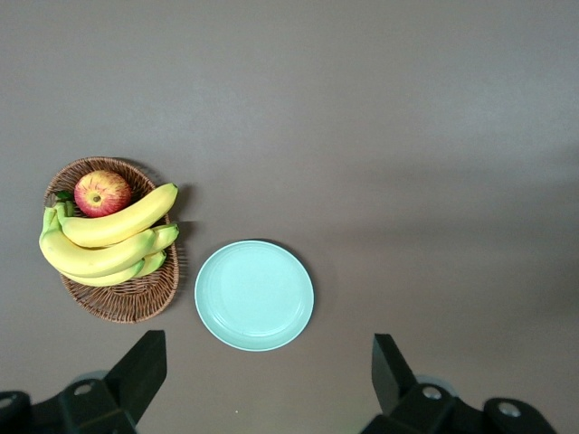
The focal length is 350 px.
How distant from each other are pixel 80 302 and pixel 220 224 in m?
0.272

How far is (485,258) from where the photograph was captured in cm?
57.4

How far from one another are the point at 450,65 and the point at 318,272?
1.237 feet

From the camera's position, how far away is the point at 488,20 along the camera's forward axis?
500 millimetres

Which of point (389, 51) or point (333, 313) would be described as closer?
point (389, 51)

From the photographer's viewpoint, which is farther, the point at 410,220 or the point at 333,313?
the point at 333,313

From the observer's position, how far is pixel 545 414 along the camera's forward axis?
62.8 centimetres

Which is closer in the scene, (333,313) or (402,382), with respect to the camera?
(402,382)

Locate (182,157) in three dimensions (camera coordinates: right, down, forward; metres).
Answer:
(-0.176, -0.101, 0.561)

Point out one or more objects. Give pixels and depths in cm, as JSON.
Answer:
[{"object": "plate", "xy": [254, 296], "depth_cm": 60.2}]

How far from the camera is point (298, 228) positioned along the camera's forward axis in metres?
0.577

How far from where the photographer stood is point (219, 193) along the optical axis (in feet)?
1.874

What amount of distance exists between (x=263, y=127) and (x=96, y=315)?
16.60 inches

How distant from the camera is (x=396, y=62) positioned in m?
0.517

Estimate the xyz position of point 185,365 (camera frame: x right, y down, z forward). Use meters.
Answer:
(-0.196, 0.267, 0.644)

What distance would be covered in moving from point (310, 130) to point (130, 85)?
0.288 meters

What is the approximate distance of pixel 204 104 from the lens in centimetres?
54.2

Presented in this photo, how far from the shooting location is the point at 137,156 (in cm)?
56.4
